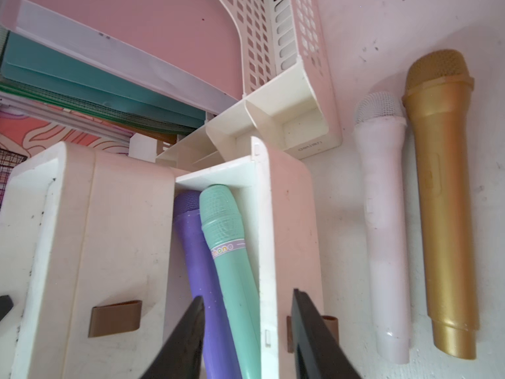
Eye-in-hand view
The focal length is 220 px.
end effector to the purple microphone located at [217, 361] axial - 5.6 cm
the white microphone located at [379, 117] position wrt fingertips - right by 12.7 cm, up by 4.3 cm, forward by 15.8 cm
the teal microphone located at [222, 221] offset from the jaw tips along pointing direction - 12.6 cm
end-effector offset to the gold microphone located at [439, 87] - right by 16.3 cm, up by 7.0 cm, forward by 14.3 cm
lateral move to align with the teal microphone located at [222, 221] - left by 2.9 cm
the purple microphone located at [217, 361] alignment move from the gripper's centerline - left by 3.1 cm, down by 15.2 cm
